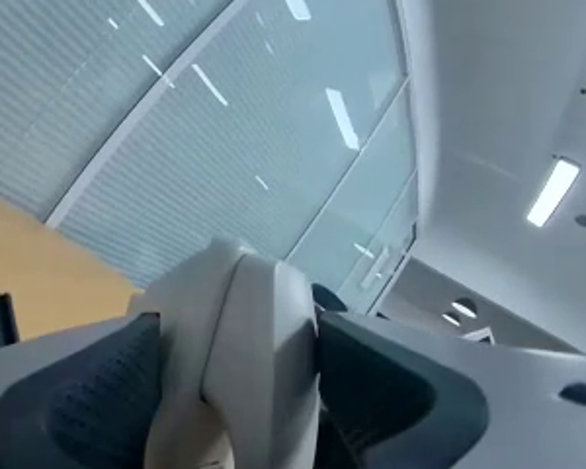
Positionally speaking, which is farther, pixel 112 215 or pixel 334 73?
pixel 334 73

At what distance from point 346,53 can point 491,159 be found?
2772mm

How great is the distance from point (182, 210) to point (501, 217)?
4.103m

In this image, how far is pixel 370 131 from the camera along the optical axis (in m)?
1.632

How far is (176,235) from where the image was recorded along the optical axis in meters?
0.939

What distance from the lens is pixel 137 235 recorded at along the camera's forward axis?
2.696 ft

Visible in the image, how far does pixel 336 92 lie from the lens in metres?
1.214

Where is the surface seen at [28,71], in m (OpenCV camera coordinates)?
(-0.546, -0.321, 0.399)

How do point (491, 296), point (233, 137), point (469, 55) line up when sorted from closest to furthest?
point (233, 137) → point (469, 55) → point (491, 296)

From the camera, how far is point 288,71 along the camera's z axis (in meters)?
0.940

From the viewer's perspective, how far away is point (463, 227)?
162.45 inches

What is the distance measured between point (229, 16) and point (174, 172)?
490 mm

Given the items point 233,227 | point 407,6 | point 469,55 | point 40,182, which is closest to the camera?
point 40,182

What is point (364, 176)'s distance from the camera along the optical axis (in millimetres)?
1837

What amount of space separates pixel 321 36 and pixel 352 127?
559 millimetres

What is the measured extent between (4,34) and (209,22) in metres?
0.512

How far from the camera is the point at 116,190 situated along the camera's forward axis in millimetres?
698

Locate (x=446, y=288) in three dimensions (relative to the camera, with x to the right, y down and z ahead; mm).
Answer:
(2382, 882, 4535)

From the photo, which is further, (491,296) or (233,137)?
(491,296)

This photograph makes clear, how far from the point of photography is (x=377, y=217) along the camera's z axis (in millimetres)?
2408

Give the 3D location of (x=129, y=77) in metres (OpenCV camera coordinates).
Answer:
(-0.393, -0.376, 0.577)

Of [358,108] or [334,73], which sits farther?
[358,108]

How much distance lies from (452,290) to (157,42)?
5.010 metres
